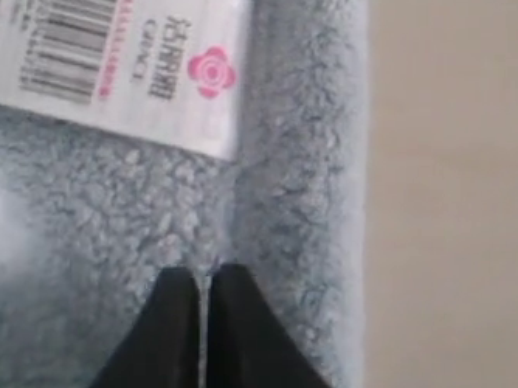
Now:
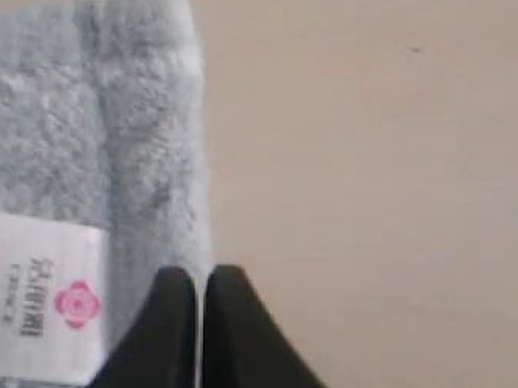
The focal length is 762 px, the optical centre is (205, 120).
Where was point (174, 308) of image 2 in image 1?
on the gripper
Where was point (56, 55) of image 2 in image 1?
out of view
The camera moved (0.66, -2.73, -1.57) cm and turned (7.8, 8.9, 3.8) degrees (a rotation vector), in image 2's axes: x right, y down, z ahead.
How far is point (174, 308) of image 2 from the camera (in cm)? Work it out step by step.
Match in image 1: it moves with the camera, so can't triangulate
Depth by eye ≈ 10.1 cm
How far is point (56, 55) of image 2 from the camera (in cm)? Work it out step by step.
Match in image 1: out of view, so can't triangulate
Depth by eye ≈ 17.5 cm
